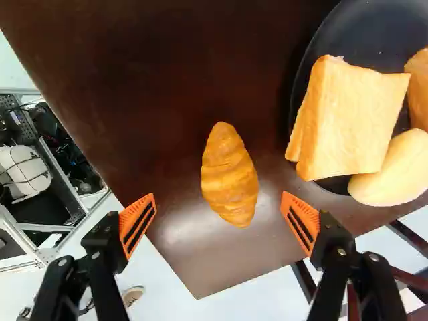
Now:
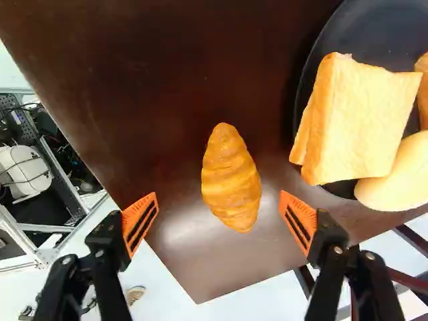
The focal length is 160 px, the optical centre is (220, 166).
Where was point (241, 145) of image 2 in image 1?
[239, 143]
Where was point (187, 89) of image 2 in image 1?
[187, 90]
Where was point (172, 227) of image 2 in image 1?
[173, 224]
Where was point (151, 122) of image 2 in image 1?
[152, 121]
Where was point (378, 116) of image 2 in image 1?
[369, 115]
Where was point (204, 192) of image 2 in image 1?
[204, 188]
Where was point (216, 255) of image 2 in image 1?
[215, 250]
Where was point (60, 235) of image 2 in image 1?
[60, 234]
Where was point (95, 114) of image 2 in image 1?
[99, 113]
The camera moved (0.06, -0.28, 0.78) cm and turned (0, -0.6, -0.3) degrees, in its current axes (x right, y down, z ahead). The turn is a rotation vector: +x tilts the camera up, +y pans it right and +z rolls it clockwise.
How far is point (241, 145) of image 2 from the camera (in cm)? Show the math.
Same point in image 1: (239, 143)
Lens distortion: small
With the camera's turn undone = (239, 143) rotated by (0, 0.6, 0.3) degrees = (241, 143)
Shift in y = 143 - 145 = -2 px, too small to triangulate
Depth by eye ≈ 16.0 cm
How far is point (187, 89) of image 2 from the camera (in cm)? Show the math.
Same point in image 1: (187, 90)
Lens distortion: small
With the camera's turn undone = (187, 90) rotated by (0, 0.6, 0.3) degrees = (189, 90)
Shift in x = 189 - 187 = 2 px, too small to triangulate
Depth by eye ≈ 16.1 cm
